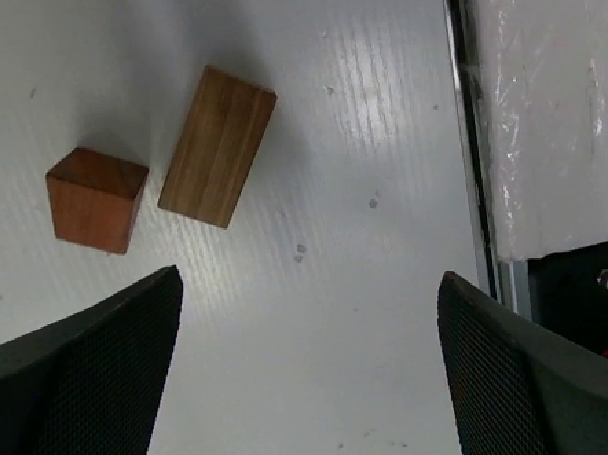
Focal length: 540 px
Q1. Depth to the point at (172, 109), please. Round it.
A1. 22 centimeters

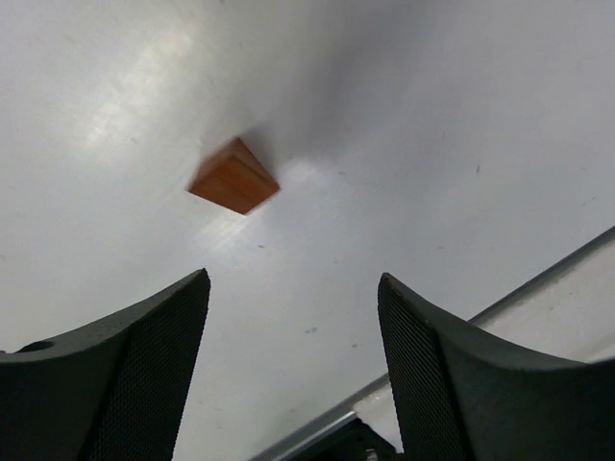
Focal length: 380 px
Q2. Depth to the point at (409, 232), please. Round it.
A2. 26 centimeters

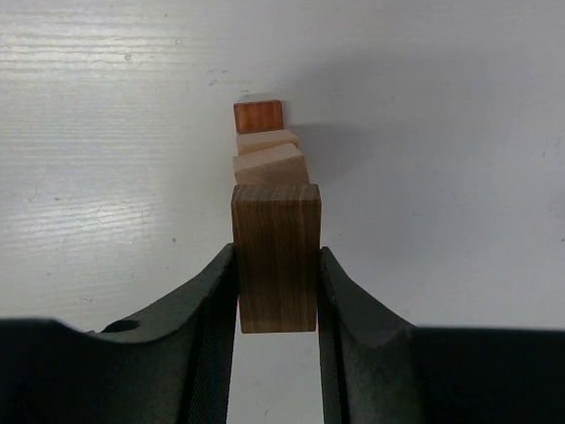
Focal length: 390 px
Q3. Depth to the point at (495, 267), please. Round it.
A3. 32 centimeters

